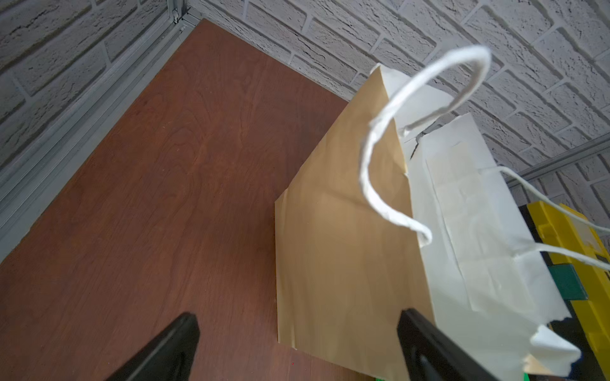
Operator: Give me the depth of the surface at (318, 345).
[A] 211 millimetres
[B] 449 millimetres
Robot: A
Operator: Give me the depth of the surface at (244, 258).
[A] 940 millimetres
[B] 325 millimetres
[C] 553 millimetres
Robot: B
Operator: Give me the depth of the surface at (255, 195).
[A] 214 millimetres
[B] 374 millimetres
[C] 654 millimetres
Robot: B
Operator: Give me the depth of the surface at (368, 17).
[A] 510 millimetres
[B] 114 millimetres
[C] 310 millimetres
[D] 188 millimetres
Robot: A
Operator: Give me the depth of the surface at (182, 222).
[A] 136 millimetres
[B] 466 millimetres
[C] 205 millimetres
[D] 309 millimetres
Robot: D
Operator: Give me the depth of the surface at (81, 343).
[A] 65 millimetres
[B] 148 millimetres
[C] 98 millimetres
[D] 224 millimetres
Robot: D
